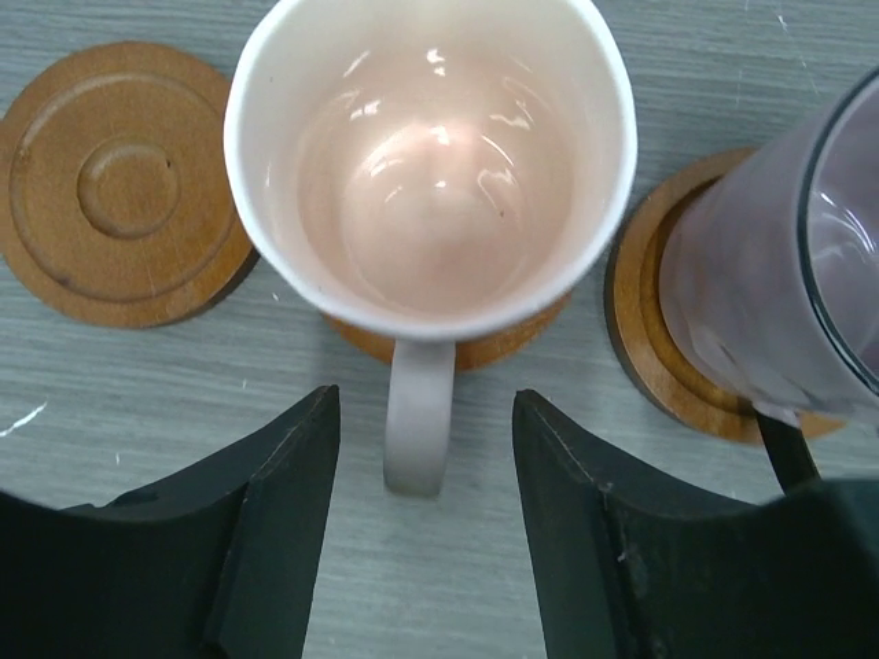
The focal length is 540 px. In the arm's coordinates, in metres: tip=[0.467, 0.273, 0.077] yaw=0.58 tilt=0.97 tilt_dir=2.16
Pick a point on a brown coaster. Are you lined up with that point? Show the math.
Brown coaster: at (124, 234)
Going straight down, the gripper lands at: (424, 400)
Offset right in the image ≈ -0.117 m
Offset up in the image ≈ 0.062 m
Image right, in the arm's axes = (cos(yaw), sin(yaw)) = (cos(0.58), sin(0.58)) = (0.836, 0.548)
Image up, in the arm's axes = (-sin(yaw), cos(yaw)) = (-0.548, 0.836)
Move = offset right × image right + offset up × image up = -0.117 × (0.836, 0.548) + 0.062 × (-0.548, 0.836) = (-0.132, -0.012) m
Target = tip + move = (0.467, 0.273) + (-0.132, -0.012) = (0.335, 0.261) m
Distance to move = √((-0.132)² + (-0.012)²) = 0.133 m
Lined up (within 0.02 m)? 0.133 ≥ 0.02, so no
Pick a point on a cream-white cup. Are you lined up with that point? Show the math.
Cream-white cup: at (304, 47)
Going straight down, the gripper lands at: (424, 400)
Offset right in the image ≈ -0.024 m
Offset up in the image ≈ 0.077 m
Image right, in the arm's axes = (cos(yaw), sin(yaw)) = (cos(0.58), sin(0.58)) = (0.836, 0.548)
Image up, in the arm's axes = (-sin(yaw), cos(yaw)) = (-0.548, 0.836)
Move = offset right × image right + offset up × image up = -0.024 × (0.836, 0.548) + 0.077 × (-0.548, 0.836) = (-0.062, 0.051) m
Target = tip + move = (0.467, 0.273) + (-0.062, 0.051) = (0.405, 0.324) m
Distance to move = √((-0.062)² + 0.051²) = 0.080 m
Lined up (within 0.02 m)? 0.080 ≥ 0.02, so no
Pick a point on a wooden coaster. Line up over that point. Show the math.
Wooden coaster: at (477, 353)
Going straight down, the gripper lands at: (424, 400)
Offset right in the image ≈ 0.017 m
Offset up in the image ≈ 0.015 m
Image right, in the arm's axes = (cos(yaw), sin(yaw)) = (cos(0.58), sin(0.58)) = (0.836, 0.548)
Image up, in the arm's axes = (-sin(yaw), cos(yaw)) = (-0.548, 0.836)
Move = offset right × image right + offset up × image up = 0.017 × (0.836, 0.548) + 0.015 × (-0.548, 0.836) = (0.006, 0.022) m
Target = tip + move = (0.467, 0.273) + (0.006, 0.022) = (0.473, 0.295) m
Distance to move = √(0.006² + 0.022²) = 0.023 m
Lined up to begin with (within 0.02 m)? 0.023 ≥ 0.02, so no
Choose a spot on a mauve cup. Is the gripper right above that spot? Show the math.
Mauve cup: at (771, 268)
Going straight down, the gripper lands at: (424, 400)
Offset right in the image ≈ 0.079 m
Offset up in the image ≈ 0.029 m
Image right, in the arm's axes = (cos(yaw), sin(yaw)) = (cos(0.58), sin(0.58)) = (0.836, 0.548)
Image up, in the arm's axes = (-sin(yaw), cos(yaw)) = (-0.548, 0.836)
Move = offset right × image right + offset up × image up = 0.079 × (0.836, 0.548) + 0.029 × (-0.548, 0.836) = (0.050, 0.068) m
Target = tip + move = (0.467, 0.273) + (0.050, 0.068) = (0.517, 0.341) m
Distance to move = √(0.050² + 0.068²) = 0.084 m
Lined up (within 0.02 m)? 0.084 ≥ 0.02, so no
